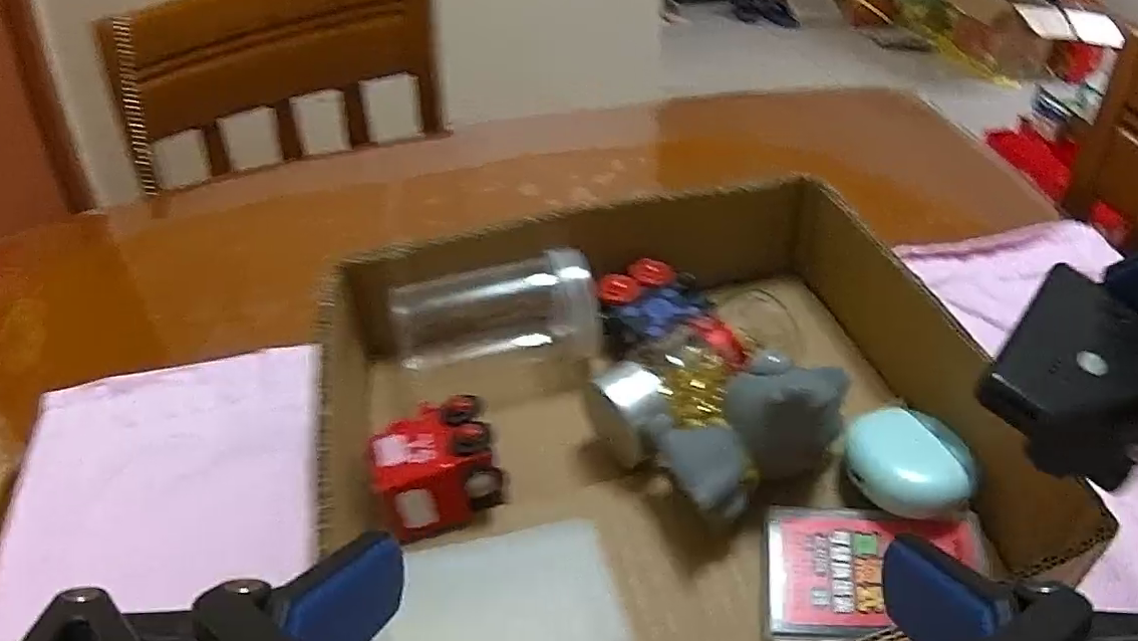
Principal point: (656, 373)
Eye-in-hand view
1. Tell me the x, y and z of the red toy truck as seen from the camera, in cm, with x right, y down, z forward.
(-7.6, 4.1, 26.8)
